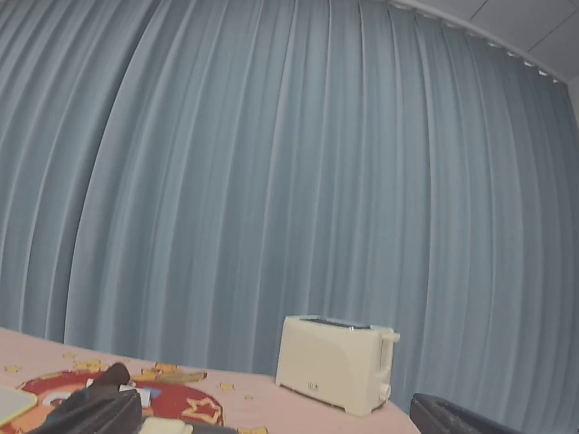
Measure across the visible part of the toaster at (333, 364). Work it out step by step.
Real size ≈ 23.9 cm
Edge pixels: (278, 356), (391, 374)
Apparent size = √((391 − 278)² + (374 − 356)²) = 114 px
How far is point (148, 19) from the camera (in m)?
1.28
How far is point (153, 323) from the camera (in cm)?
113.0
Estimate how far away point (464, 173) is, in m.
1.34
